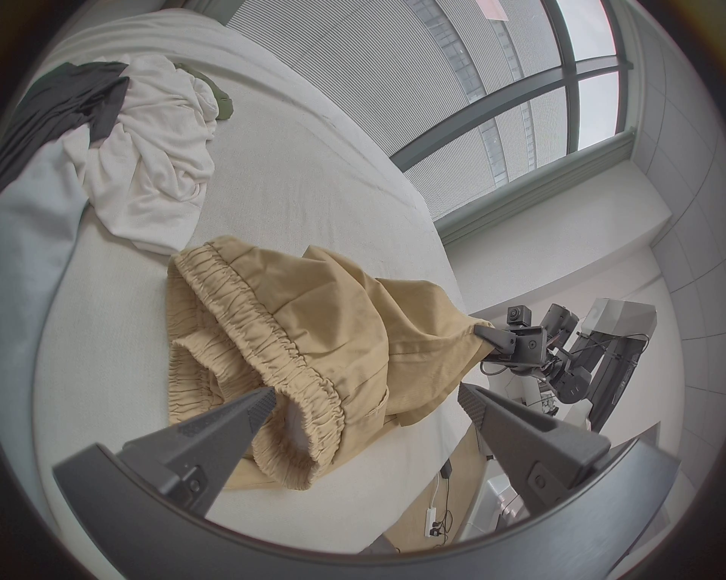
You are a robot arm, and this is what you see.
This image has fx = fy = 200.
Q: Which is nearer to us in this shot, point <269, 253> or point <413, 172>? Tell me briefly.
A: Going with point <269, 253>.
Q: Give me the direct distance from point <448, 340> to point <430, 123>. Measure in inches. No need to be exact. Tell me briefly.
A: ~59 inches
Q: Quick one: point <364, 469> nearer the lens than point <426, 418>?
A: Yes
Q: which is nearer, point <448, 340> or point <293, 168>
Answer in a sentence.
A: That's point <448, 340>.
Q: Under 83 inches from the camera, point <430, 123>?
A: Yes
